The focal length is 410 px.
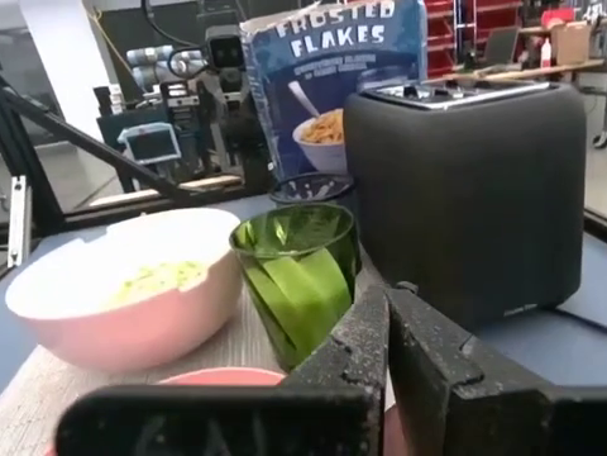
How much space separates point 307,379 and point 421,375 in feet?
0.076

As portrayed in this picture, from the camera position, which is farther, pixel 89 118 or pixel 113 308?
pixel 89 118

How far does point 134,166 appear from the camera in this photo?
71.0 cm

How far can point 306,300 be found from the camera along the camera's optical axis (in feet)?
0.887

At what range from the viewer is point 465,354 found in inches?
2.51

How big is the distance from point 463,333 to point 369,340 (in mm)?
18

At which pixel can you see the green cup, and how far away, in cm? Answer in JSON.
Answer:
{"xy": [304, 279], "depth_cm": 26.2}

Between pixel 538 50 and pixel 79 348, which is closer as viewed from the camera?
pixel 79 348

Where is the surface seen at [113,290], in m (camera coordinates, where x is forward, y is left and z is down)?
(0.408, 0.181, 0.060)

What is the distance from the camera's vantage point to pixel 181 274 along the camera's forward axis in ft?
1.331

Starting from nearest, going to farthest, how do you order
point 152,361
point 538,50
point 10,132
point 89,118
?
1. point 152,361
2. point 10,132
3. point 538,50
4. point 89,118

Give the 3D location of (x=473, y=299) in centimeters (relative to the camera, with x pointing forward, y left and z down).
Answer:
(28.8, -12.6, 5.3)

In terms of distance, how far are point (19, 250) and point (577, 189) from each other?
28.40 inches

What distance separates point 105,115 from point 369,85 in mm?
2507

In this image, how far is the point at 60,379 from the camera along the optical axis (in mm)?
364

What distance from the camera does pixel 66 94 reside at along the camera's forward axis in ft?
15.811

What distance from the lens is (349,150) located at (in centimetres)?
42.8

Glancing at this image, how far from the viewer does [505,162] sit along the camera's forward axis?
0.252 metres
